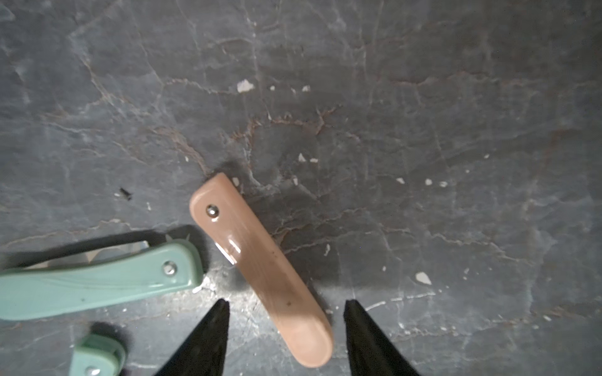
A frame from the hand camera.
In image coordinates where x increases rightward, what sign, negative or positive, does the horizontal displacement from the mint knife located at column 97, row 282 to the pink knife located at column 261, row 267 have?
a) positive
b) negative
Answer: a
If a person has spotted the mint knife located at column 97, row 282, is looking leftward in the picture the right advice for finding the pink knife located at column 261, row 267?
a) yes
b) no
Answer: b
